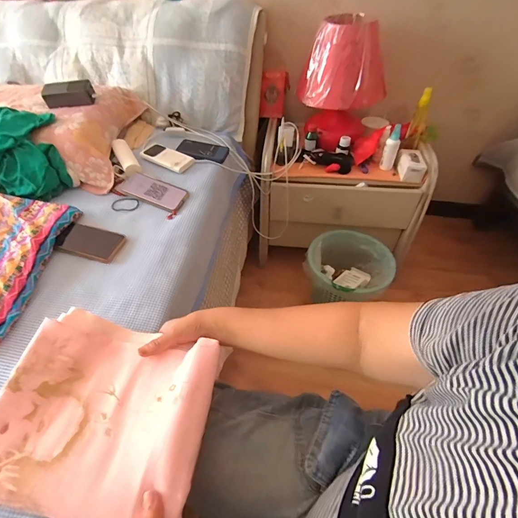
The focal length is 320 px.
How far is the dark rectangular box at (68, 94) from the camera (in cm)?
88.6
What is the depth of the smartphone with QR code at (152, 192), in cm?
80.4
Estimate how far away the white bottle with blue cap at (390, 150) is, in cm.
96.2
